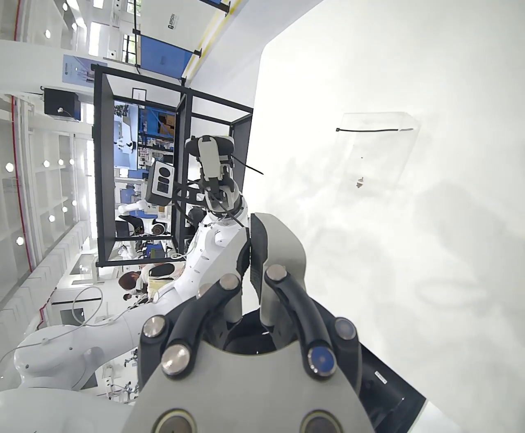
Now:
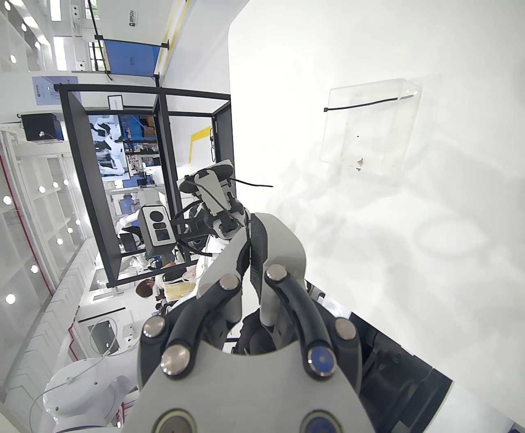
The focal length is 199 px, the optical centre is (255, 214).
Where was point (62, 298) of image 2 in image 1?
[40, 276]
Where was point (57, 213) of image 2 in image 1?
[55, 190]
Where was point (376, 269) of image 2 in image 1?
[362, 279]
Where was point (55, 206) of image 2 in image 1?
[55, 183]
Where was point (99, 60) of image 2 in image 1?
[131, 53]
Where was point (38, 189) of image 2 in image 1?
[43, 163]
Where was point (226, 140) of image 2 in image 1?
[240, 148]
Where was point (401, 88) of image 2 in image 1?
[403, 121]
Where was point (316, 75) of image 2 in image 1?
[333, 101]
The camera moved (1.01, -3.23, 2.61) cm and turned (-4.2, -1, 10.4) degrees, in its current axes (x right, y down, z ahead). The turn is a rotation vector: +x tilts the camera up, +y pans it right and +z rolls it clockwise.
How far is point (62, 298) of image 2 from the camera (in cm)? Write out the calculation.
Same point in image 1: (40, 276)
Lens distortion: too large to triangulate
Estimated depth ≈ 336.1 cm
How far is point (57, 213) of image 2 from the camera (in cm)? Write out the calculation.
Same point in image 1: (55, 190)
Lens distortion: too large to triangulate
Estimated depth ≈ 408.2 cm
